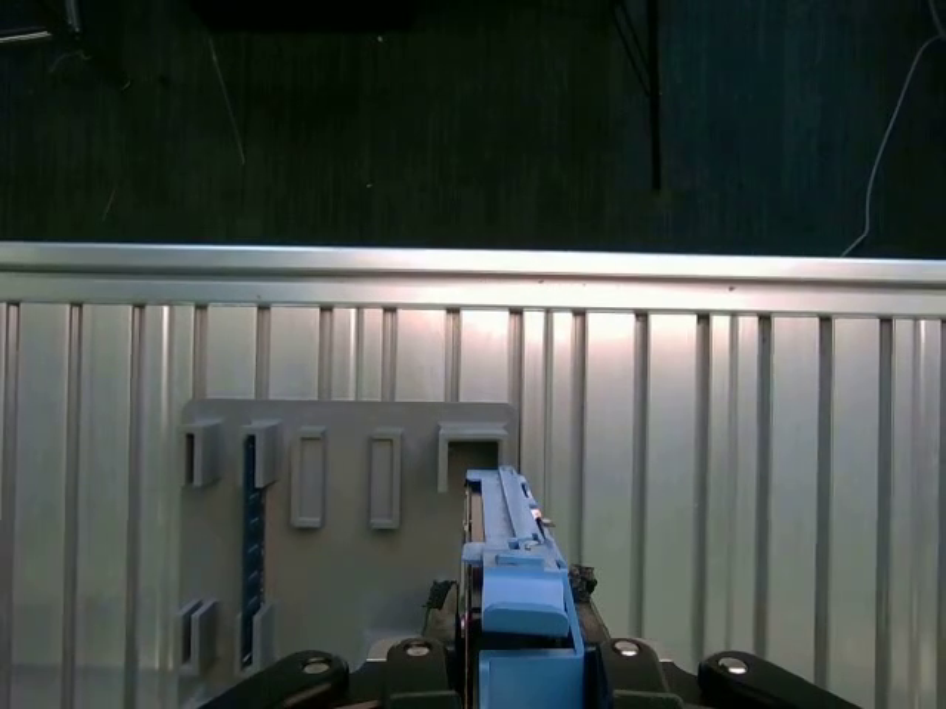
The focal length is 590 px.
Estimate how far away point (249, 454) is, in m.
0.332
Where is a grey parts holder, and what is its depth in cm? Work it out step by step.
Location: (352, 483)
Endpoints: (348, 402), (348, 660)
Span in the image = 660 - 402 = 258 px
Physical span ≈ 16.0 cm
Distance = focal length * physical span / span in the image = 590 * 16.0 / 258 = 36.6 cm
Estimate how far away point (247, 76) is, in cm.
117.9
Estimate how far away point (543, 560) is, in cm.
13.9
